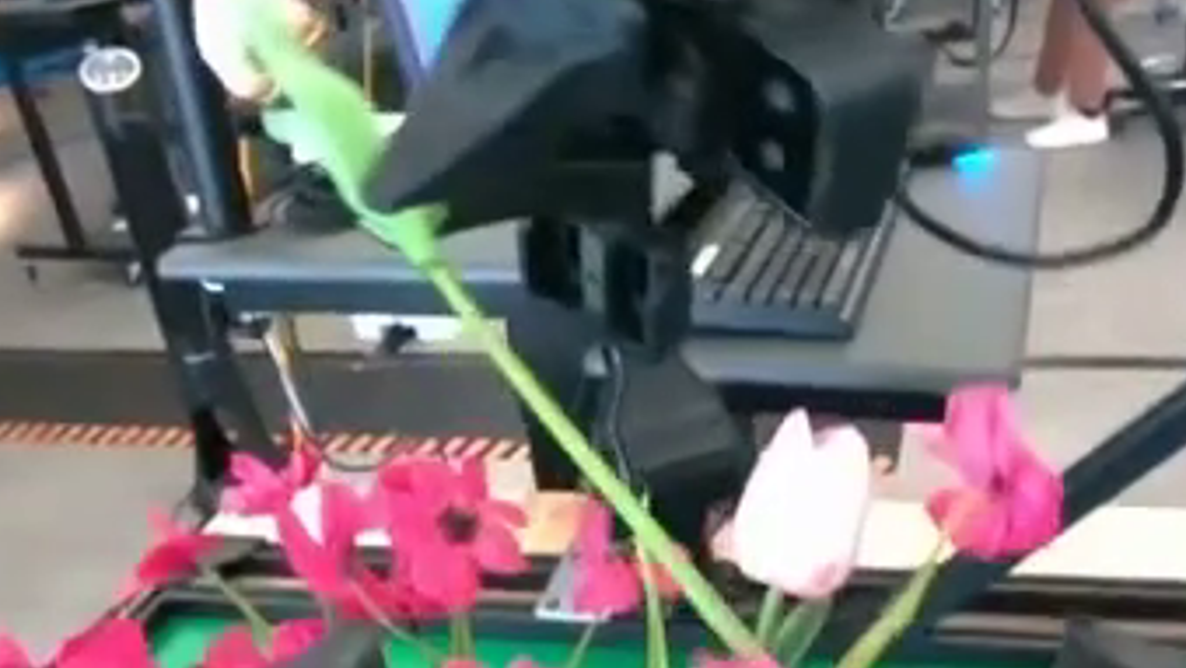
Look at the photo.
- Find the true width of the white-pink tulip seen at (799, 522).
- Maybe 3.3 cm.
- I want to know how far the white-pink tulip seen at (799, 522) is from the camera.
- Somewhere near 28.5 cm.
